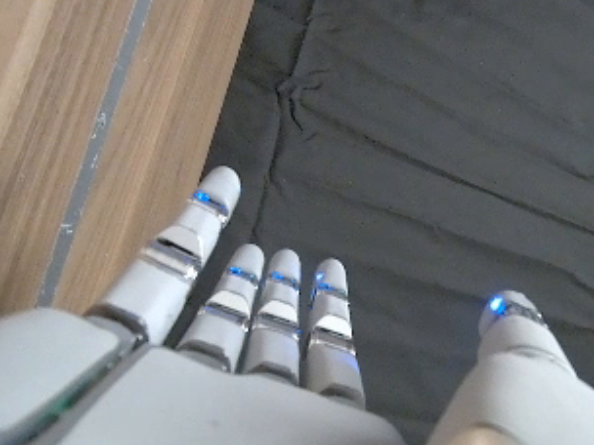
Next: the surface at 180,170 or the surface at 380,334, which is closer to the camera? the surface at 180,170
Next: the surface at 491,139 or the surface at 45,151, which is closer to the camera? the surface at 45,151
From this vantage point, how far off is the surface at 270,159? about 649 mm
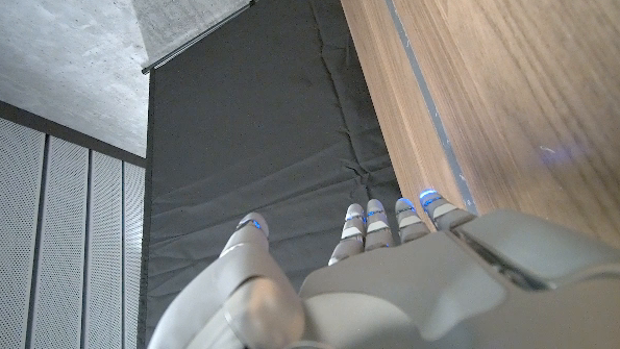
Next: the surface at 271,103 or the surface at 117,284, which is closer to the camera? the surface at 271,103
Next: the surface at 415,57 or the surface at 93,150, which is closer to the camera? the surface at 415,57
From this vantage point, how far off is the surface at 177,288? about 705 mm
